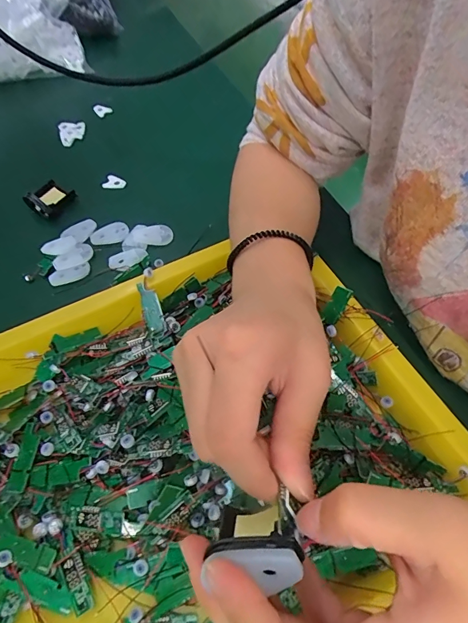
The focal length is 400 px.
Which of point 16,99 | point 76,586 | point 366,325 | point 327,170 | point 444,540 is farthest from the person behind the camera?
point 16,99

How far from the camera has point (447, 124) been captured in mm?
200

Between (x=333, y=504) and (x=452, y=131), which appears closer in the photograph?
(x=333, y=504)

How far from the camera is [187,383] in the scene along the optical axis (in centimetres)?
16.9

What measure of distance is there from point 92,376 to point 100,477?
6.9 centimetres

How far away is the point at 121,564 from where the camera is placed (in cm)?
22.8

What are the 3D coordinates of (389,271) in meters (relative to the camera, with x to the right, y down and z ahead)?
(0.109, -0.028, 0.279)

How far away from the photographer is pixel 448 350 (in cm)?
26.7

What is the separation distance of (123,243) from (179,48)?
748 millimetres

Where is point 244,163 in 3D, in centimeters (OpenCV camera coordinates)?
(0.8, -12.1, 32.5)

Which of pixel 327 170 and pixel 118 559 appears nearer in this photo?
pixel 118 559

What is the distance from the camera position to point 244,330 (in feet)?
0.517

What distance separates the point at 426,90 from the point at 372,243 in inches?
5.81

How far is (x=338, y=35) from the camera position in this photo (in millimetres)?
223

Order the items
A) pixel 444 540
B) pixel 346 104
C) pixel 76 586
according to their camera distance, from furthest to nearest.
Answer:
pixel 346 104, pixel 76 586, pixel 444 540

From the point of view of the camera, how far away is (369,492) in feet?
0.442

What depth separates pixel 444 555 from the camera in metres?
0.121

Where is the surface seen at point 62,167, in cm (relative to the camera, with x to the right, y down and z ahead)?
(-30.7, -25.9, 71.4)

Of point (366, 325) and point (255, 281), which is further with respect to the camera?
point (366, 325)

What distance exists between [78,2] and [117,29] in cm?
5.9

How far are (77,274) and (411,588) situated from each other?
32.3 centimetres

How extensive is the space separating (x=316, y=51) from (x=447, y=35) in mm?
84

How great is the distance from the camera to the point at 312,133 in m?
0.269
